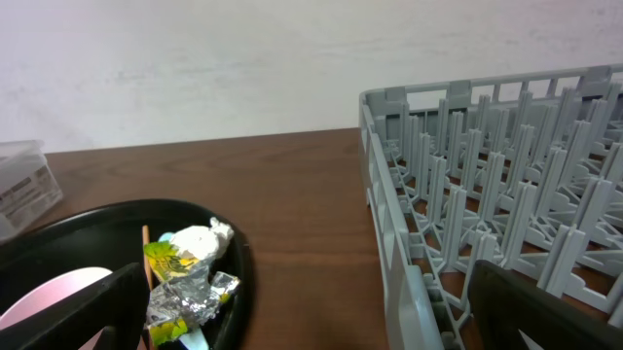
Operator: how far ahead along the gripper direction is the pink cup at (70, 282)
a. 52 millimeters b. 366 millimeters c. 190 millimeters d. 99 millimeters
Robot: d.
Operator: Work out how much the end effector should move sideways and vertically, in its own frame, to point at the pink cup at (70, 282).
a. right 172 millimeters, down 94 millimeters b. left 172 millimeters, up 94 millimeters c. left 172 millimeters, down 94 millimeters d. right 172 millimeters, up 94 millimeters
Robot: c.
